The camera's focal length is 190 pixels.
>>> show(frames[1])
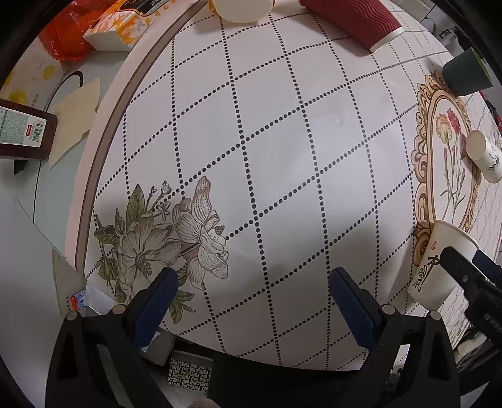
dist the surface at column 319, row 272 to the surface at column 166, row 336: 73.5 cm
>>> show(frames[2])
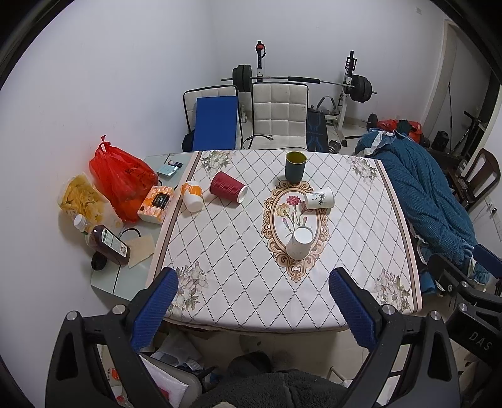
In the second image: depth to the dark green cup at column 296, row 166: 60.7 cm
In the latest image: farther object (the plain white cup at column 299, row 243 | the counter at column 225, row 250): the counter
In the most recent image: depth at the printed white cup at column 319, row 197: 57.0 cm
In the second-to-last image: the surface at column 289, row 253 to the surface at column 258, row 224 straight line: 4.7 cm
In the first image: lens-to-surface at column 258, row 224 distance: 20.4 cm
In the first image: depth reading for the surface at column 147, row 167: 20.0 cm
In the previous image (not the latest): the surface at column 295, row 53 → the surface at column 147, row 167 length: 23.9 cm
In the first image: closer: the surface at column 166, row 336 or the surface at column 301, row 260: the surface at column 301, row 260
